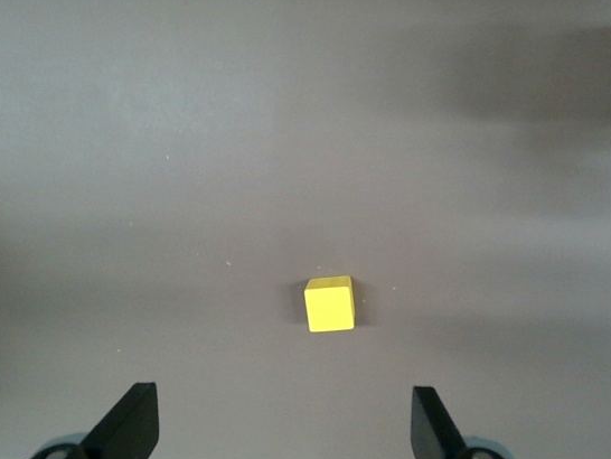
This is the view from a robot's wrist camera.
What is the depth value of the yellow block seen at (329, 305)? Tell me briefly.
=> Around 18.4 inches.
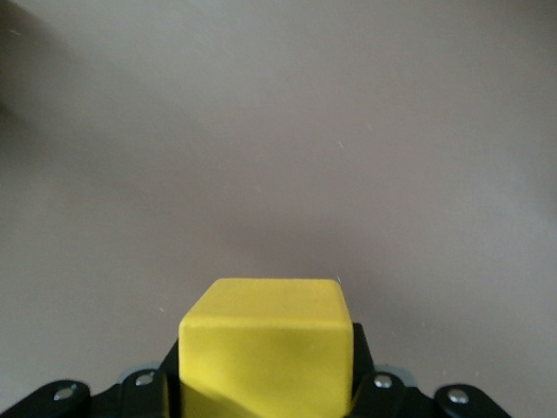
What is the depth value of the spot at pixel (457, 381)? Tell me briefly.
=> Around 18.4 inches.
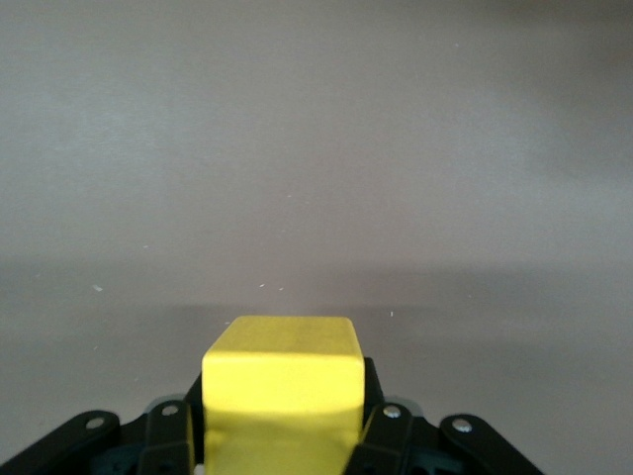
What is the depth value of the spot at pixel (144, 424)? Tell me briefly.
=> Around 4.6 inches.
